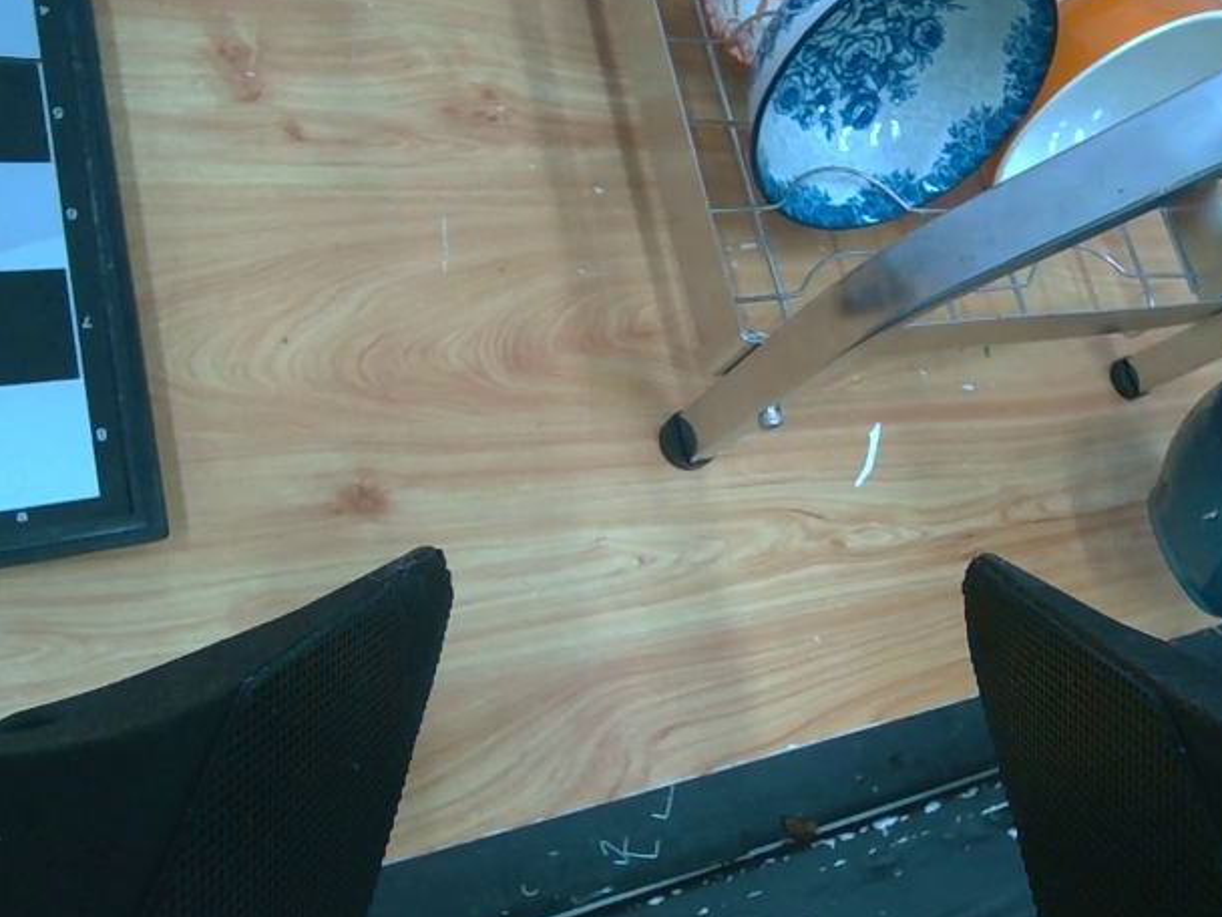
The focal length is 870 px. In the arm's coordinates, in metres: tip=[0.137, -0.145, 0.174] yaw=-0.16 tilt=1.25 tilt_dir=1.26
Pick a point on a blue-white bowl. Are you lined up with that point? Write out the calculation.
Blue-white bowl: pixel (905, 53)
Going straight down, the gripper lands at: (503, 670)
Error right in the image ≈ 0.121 m
Error up in the image ≈ 0.242 m
Image right, in the arm's axes = (cos(yaw), sin(yaw)) = (cos(-0.16), sin(-0.16)) = (0.987, -0.159)
Image up, in the arm's axes = (-sin(yaw), cos(yaw)) = (0.159, 0.987)
Move = error right × image right + error up × image up = 0.121 × (0.987, -0.159) + 0.242 × (0.159, 0.987) = (0.158, 0.220) m
Goal = tip + move = (0.137, -0.145) + (0.158, 0.220) = (0.295, 0.075) m
Length of the move = √(0.158² + 0.220²) = 0.271 m
Lined up (within 0.02 m)? 0.271 ≥ 0.02, so no
